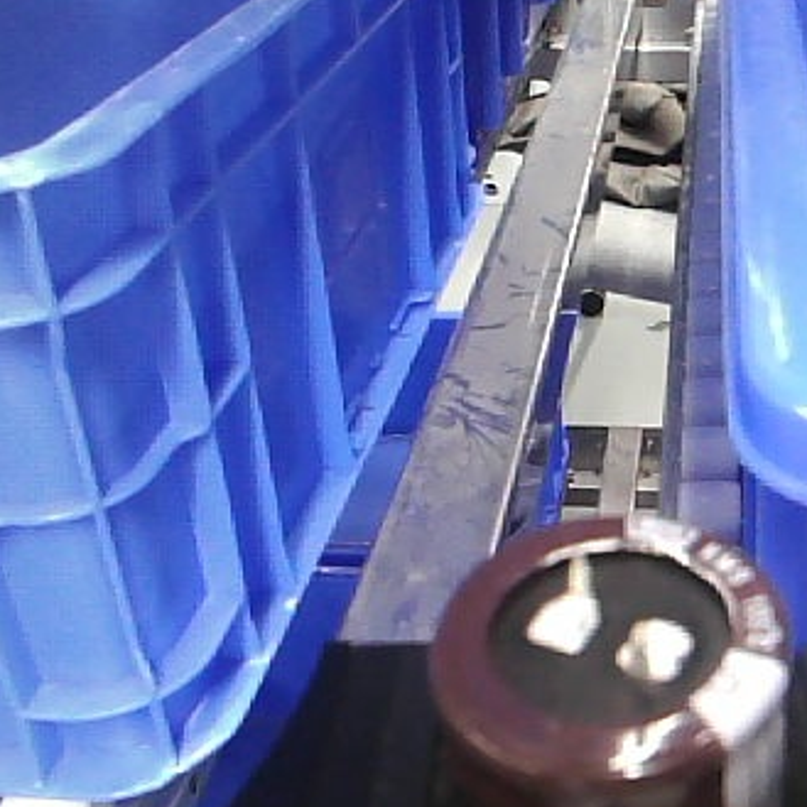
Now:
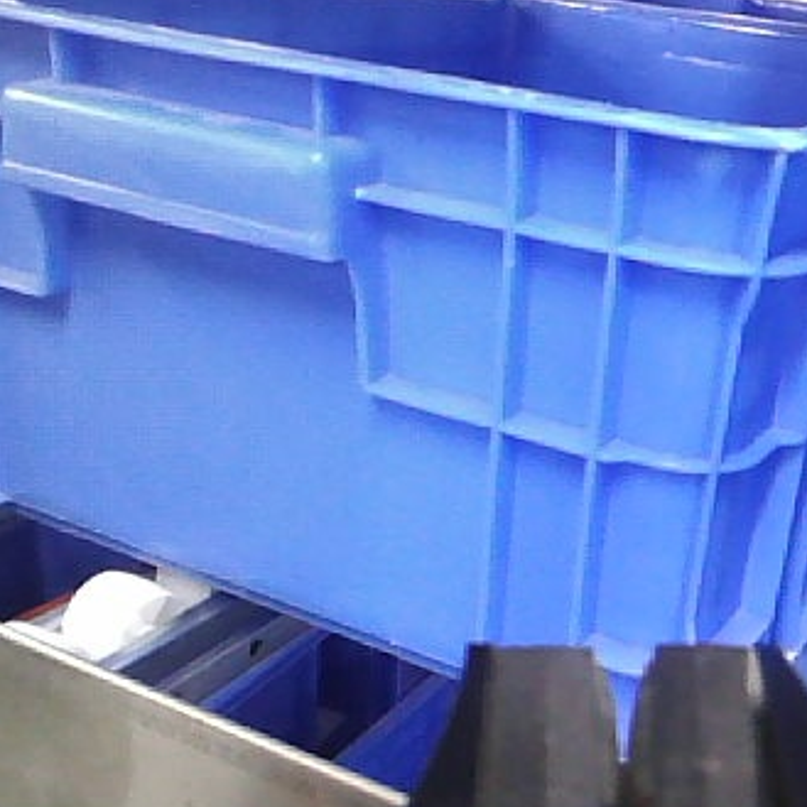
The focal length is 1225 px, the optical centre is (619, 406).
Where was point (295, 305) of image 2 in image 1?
out of view
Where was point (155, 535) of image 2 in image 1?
out of view
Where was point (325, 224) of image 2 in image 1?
out of view
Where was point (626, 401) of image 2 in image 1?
out of view
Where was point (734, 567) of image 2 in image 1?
[182, 564]
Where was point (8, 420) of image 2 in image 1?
out of view
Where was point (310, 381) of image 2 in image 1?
out of view
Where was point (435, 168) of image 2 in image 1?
out of view
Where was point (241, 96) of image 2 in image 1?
out of view
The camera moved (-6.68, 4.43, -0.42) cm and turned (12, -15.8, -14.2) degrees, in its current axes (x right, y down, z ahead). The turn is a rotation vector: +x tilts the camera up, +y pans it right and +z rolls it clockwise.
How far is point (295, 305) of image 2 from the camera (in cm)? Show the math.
Match in image 1: out of view, so can't triangulate
Depth by eye: about 30.7 cm
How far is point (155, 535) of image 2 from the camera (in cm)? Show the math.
Match in image 1: out of view, so can't triangulate
Depth by eye: about 36.1 cm
